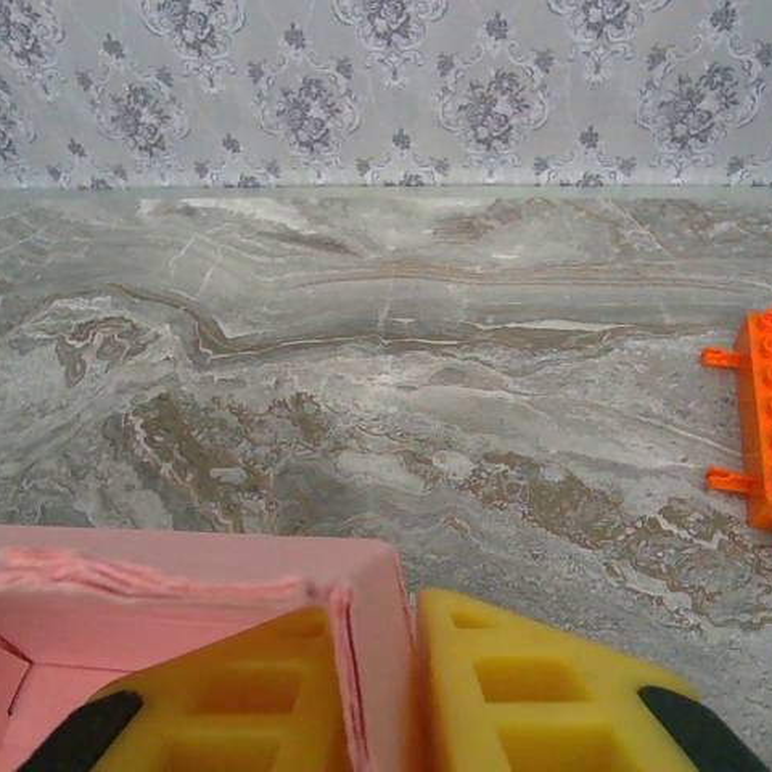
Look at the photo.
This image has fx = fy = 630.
[request] Of the two upright gridlines in a rule-of-thirds overlay, which one, right or left, is more distant from the paper box at pixel (13, 583)?
[reply] right
[request] Suppose the image is mirrored so that its top and bottom trade places. Is the paper box at pixel (13, 583) then on the left or right side?
[reply] left
